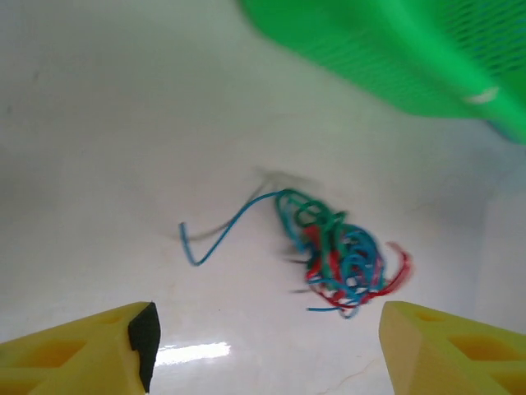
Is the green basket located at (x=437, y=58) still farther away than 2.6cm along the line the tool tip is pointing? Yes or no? Yes.
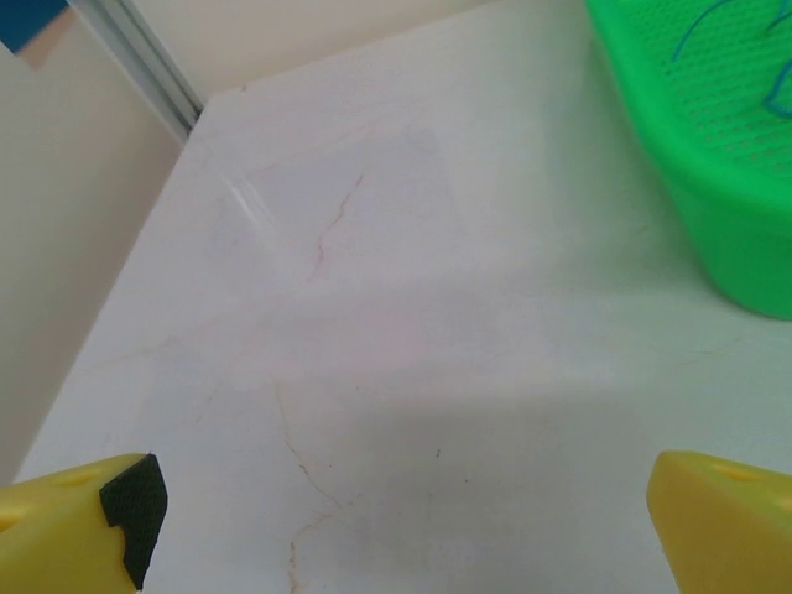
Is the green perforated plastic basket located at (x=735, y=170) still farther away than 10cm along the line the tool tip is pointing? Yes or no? No.
